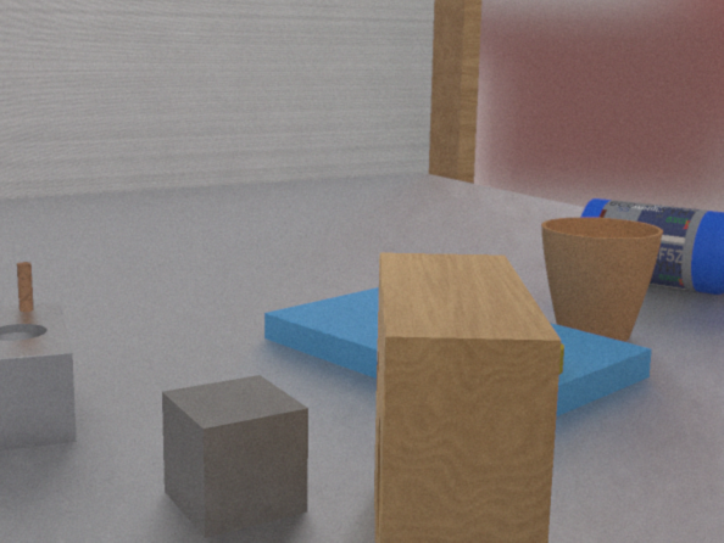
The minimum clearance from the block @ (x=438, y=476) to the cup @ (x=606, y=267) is 0.222 m.
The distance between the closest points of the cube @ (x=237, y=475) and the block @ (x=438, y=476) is 0.027 m.
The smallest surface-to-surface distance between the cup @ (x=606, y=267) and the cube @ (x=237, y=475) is 0.264 m.
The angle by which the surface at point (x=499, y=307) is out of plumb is 90 degrees.
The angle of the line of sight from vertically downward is 77 degrees.
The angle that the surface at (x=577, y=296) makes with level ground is 77 degrees.
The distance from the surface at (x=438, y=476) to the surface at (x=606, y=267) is 0.347 m.
